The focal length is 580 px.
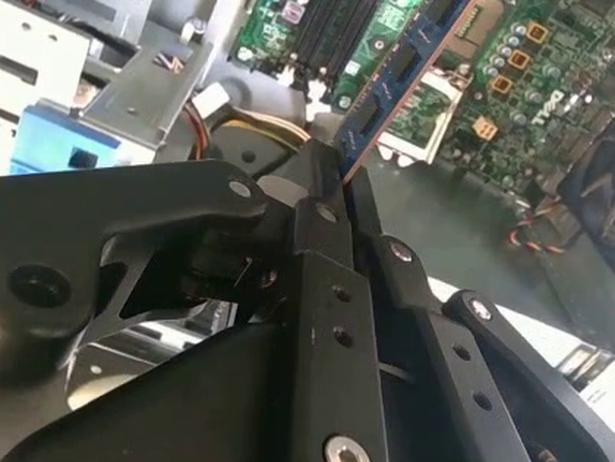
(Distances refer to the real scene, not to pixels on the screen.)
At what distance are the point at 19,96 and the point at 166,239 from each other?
17.6 cm

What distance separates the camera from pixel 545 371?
102 mm

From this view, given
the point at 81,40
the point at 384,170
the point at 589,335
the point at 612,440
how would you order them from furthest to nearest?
the point at 384,170
the point at 589,335
the point at 81,40
the point at 612,440

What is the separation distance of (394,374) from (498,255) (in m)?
0.269

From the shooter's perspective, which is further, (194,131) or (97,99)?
(194,131)

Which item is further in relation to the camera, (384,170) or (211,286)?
(384,170)

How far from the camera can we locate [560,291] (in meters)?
0.338

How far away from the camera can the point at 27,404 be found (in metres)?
0.067

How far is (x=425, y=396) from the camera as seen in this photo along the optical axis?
0.085 metres

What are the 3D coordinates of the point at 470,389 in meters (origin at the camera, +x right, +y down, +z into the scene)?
(0.023, 0.022, 0.082)

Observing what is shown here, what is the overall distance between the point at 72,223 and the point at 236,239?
3.1 cm

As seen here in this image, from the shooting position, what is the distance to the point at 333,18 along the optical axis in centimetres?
34.4

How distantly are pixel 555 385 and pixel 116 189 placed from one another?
0.079 metres

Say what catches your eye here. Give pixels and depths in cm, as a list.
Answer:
- ram (420, 49): 13.7 cm

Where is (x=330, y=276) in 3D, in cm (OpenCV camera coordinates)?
(0.4, 0.7, 9.4)

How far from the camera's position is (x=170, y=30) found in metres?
0.367

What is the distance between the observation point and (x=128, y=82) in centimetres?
27.8

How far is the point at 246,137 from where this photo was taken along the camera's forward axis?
15.94 inches
